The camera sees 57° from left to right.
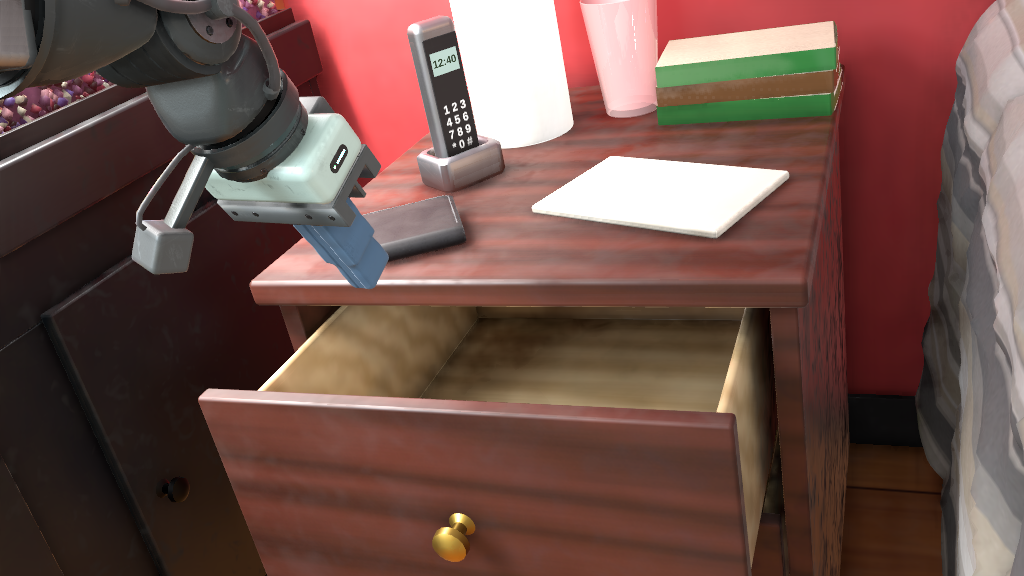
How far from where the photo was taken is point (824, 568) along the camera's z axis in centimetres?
92.3

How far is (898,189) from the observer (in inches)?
45.77

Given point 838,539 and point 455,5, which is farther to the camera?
point 838,539

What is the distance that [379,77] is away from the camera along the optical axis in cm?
133.3

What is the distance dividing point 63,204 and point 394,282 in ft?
1.209

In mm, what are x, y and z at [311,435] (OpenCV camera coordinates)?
(-150, 111, 711)

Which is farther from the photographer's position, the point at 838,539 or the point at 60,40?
the point at 838,539

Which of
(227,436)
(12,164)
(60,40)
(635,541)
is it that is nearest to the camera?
(60,40)

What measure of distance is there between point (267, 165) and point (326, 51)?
860 millimetres

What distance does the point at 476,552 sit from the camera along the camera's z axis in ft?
2.333

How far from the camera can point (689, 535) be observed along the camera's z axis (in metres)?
0.632

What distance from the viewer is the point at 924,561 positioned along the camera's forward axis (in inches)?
44.52

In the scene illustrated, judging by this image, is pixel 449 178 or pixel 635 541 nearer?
pixel 635 541

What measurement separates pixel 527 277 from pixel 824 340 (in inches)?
13.87

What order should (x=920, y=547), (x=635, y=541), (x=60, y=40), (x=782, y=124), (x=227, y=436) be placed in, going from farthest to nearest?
(x=920, y=547) > (x=782, y=124) > (x=227, y=436) > (x=635, y=541) > (x=60, y=40)

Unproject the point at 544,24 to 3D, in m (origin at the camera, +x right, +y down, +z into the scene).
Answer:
(0.034, -0.279, 1.003)

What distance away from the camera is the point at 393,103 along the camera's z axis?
4.414ft

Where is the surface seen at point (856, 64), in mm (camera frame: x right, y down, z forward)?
(403, -262, 1110)

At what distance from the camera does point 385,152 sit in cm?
138.9

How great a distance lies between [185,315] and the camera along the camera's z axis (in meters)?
1.063

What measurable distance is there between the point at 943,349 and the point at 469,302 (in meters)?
0.567

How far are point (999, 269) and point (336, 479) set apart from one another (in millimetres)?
487

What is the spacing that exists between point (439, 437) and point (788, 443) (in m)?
0.286
